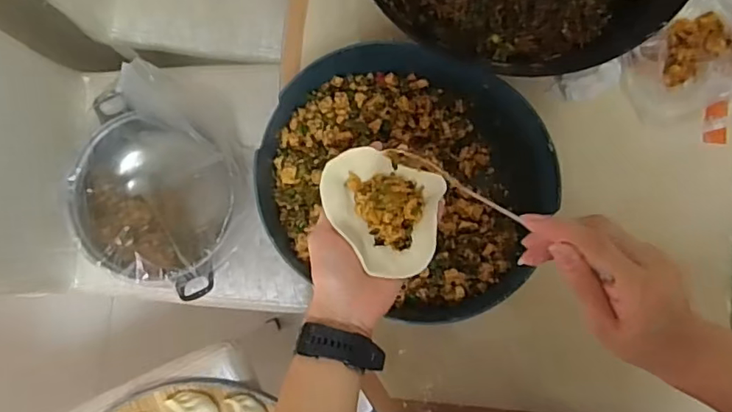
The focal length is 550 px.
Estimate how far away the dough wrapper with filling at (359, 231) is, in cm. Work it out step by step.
Endpoints: (383, 151), (383, 278)
Actual span ≈ 10.9 cm
Span in pixels = 278 - 151 = 127 px
Depth = focal length · actual span / span in pixels = 550 · 10.9 / 127 = 47.2 cm
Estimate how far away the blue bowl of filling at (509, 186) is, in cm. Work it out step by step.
Endpoints: (253, 180), (560, 180)
Actual span ≈ 32.2 cm
Span in pixels = 560 - 253 = 307 px
Depth = focal length · actual span / span in pixels = 550 · 32.2 / 307 = 57.7 cm
